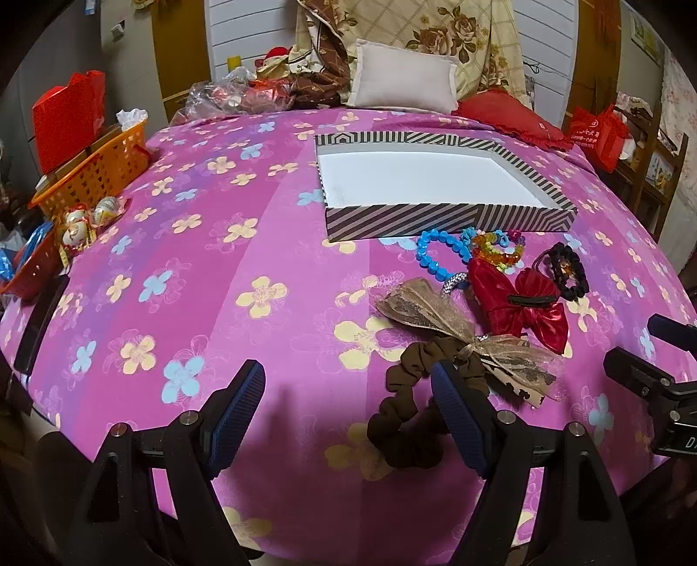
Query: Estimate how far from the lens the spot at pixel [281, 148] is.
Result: about 15.9 in
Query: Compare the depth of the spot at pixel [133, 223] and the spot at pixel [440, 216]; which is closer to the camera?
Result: the spot at pixel [440, 216]
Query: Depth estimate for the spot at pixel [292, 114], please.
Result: about 24.1 in
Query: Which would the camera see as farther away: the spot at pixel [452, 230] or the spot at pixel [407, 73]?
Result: the spot at pixel [407, 73]
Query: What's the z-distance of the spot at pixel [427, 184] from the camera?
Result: about 12.4 in
